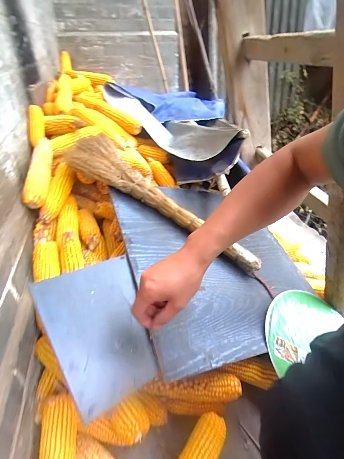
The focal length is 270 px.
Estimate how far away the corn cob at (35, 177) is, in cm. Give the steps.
Endpoints: (47, 139), (30, 208)
Actual span ≈ 18.9 cm
Span in the image = sqrt((47 - 30)^2 + (208 - 139)^2) = 71 px
Distance = focal length * actual span / span in the image = 270 * 18.9 / 71 = 71.9 cm
